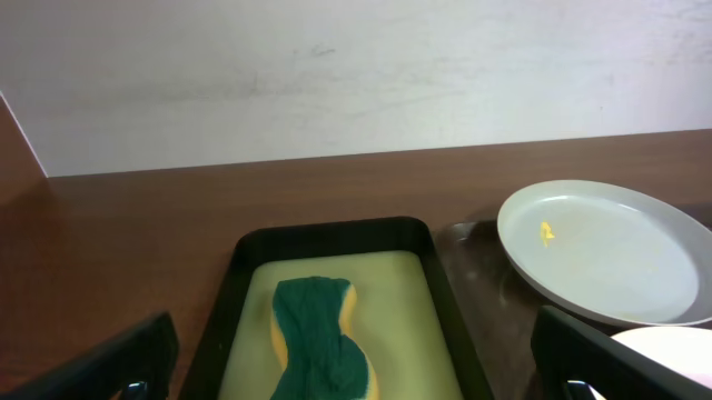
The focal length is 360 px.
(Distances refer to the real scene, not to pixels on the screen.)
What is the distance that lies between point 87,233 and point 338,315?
397 millimetres

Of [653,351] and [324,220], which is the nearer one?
[653,351]

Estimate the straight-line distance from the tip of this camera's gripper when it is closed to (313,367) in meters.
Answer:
0.165

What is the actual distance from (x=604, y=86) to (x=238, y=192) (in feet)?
1.987

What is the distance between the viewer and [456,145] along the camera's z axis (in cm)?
62.9

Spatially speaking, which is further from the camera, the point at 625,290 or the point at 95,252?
the point at 95,252

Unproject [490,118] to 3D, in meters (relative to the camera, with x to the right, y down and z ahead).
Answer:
(0.223, -0.139, 0.605)

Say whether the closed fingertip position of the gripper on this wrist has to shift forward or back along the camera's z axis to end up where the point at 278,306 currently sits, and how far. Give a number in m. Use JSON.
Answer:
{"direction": "forward", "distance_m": 0.194}

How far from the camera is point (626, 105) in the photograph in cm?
59.5

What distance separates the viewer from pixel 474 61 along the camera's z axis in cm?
56.1

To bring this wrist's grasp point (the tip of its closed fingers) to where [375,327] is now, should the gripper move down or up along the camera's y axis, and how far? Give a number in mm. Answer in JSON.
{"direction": "down", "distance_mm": 72}

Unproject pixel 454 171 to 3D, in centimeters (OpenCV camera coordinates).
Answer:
(14.8, -4.5, 54.9)

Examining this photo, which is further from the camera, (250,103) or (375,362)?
(250,103)

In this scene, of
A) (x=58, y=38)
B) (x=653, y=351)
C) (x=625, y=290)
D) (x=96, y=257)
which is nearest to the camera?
(x=653, y=351)

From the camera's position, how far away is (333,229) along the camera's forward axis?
1.227 feet

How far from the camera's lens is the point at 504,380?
10.00 inches

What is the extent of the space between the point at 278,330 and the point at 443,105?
0.458 m

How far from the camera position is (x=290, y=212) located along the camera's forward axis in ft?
1.574

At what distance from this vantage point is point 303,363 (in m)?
0.241

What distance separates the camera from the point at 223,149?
2.065ft

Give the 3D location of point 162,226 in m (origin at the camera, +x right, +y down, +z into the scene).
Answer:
(-0.257, 0.033, 0.475)

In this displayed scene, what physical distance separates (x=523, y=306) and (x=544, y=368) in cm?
24.8

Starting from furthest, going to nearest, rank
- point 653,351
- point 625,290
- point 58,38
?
point 58,38, point 625,290, point 653,351

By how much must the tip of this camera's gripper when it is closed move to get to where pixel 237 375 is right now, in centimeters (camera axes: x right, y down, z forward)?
(-8.9, 9.8, 17.5)

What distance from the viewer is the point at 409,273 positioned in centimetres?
35.3

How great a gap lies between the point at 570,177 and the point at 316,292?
41.1cm

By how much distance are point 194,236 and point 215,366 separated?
0.735 ft
